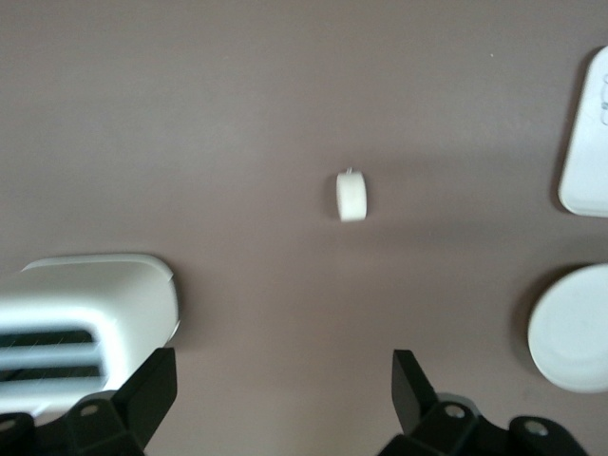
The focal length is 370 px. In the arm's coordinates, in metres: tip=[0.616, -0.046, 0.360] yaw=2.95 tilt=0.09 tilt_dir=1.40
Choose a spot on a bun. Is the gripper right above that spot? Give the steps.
Bun: at (351, 197)
Where the gripper would land: (299, 230)
Gap right in the picture ≈ 0.070 m
Gap up in the picture ≈ 0.048 m
Picture right, in the arm's axes = (cos(yaw), sin(yaw)) = (cos(2.95), sin(2.95)) = (-0.982, 0.190)
Picture up, in the arm's axes = (-sin(yaw), cos(yaw)) = (-0.190, -0.982)
Move = gap right × picture right + gap up × picture up = 0.070 × (-0.982, 0.190) + 0.048 × (-0.190, -0.982) = (-0.078, -0.034) m
New position = tip + move = (0.616, -0.046) + (-0.078, -0.034) = (0.538, -0.080) m
Length of the move = √((-0.078)² + (-0.034)²) = 0.085 m
Lined up (within 0.02 m)? 0.085 ≥ 0.02, so no
